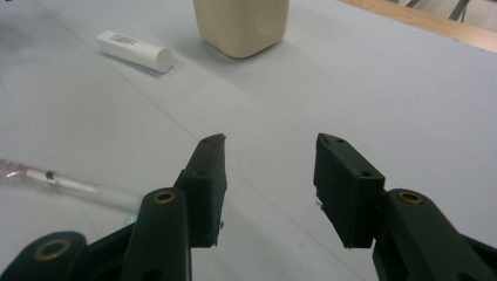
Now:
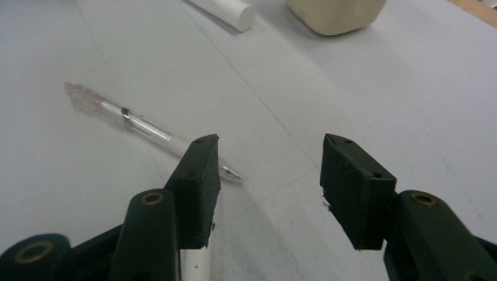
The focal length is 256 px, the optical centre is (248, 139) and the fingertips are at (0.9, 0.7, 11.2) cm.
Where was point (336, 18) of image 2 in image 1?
[245, 39]
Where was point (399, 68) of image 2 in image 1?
[314, 72]
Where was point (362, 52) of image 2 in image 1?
[279, 64]
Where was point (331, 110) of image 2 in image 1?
[255, 125]
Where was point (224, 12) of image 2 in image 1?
[142, 58]
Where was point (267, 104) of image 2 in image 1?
[194, 134]
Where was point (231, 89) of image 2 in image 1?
[158, 128]
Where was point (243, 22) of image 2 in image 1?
[161, 64]
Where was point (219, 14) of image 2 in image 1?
[140, 61]
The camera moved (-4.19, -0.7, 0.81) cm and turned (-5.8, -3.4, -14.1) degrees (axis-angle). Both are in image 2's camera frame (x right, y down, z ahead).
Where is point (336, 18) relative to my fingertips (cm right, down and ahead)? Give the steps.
Same point in image 1: (245, 39)
Lens distortion: small
Without the rotation = (245, 39) rotated by (5.8, 3.4, 14.1) degrees = (289, 12)
Shift in x = 289 - 336 = -47 px
Pixels from centre = 289 - 248 = 41 px
Depth = (focal length · move right - pixels from centre · move ahead) / shift = (256 · (-4.19) - 41 · 0.81) / (-47) = (-1072.64 - 33.21) / (-47) = -1105.85 / (-47) = 23.5 cm
Right of the camera ≈ 8.2 cm
Down from the camera ≈ -11.3 cm
Offset = (right, down, depth) - fingertips = (8.2, -11.3, 23.5) - (0.9, 0.7, 11.2) = (7.3, -12.0, 12.3) cm
If I closed now, would that point be between the fingertips? no
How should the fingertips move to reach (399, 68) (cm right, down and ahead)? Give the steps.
Same point in image 1: (314, 72)
Lens distortion: small
Without the rotation = (314, 72) rotated by (5.8, 3.4, 14.1) degrees = (351, 63)
Shift in x = 351 - 399 = -48 px
Pixels from centre = 351 - 248 = 103 px
Depth = (focal length · move right - pixels from centre · move ahead) / shift = (256 · (-4.19) - 103 · 0.81) / (-48) = (-1072.64 - 83.43) / (-48) = -1156.07 / (-48) = 24.1 cm
Right of the camera ≈ 14.4 cm
Down from the camera ≈ -6.8 cm
Offset = (right, down, depth) - fingertips = (14.4, -6.8, 24.1) - (0.9, 0.7, 11.2) = (13.5, -7.5, 12.9) cm
If I closed now, would that point be between the fingertips? no
